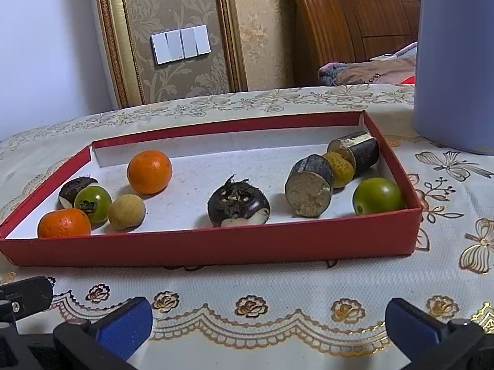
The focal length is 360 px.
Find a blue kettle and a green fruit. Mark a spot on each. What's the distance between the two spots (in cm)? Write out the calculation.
Blue kettle: at (478, 82), depth ≈ 29.3 cm
Green fruit: at (377, 194), depth ≈ 21.6 cm
Difference across the image ≈ 18.5 cm
Depth difference = 29.3 - 21.6 = 7.7 cm
Distance = sqrt(difference across the image^2 + depth difference^2) = sqrt(18.5^2 + 7.7^2) = 20.0 cm
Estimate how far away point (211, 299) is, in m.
0.197
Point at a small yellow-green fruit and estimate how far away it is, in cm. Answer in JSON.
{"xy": [129, 209], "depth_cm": 25.6}
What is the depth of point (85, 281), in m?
0.220
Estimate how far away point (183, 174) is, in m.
0.339
